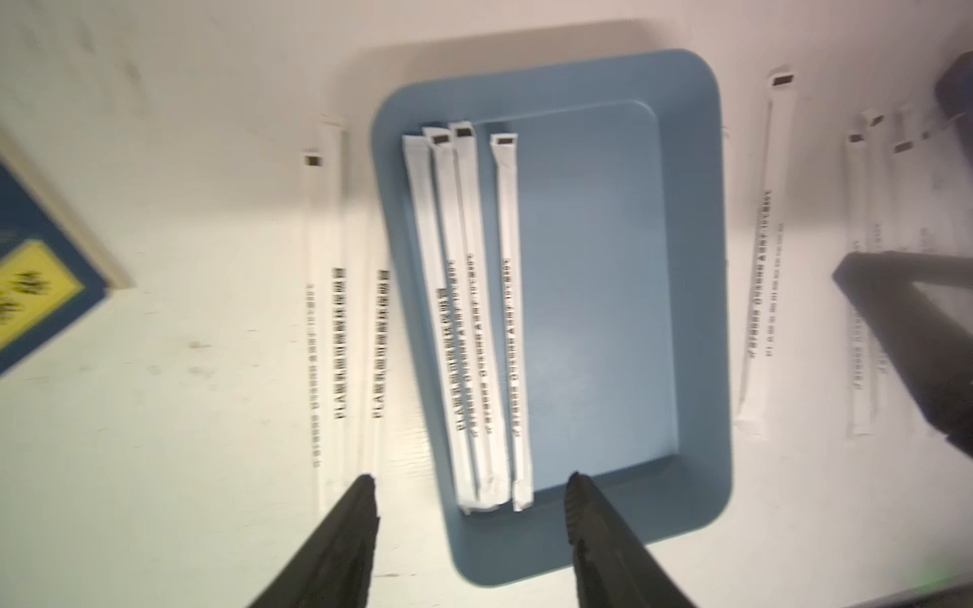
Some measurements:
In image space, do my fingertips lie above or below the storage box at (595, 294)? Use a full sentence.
The fingertips appear below the storage box at (595, 294) in the image.
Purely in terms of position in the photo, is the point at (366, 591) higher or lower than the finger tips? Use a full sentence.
In the photo, the point at (366, 591) appears lower than the finger tips.
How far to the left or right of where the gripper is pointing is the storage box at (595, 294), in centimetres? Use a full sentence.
Seen from the wrist camera, the storage box at (595, 294) is offset from the fingertips by 7.6 cm right.
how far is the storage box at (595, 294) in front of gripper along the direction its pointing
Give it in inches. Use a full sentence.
To be level with the storage box at (595, 294), the gripper must still advance 5.7 in.
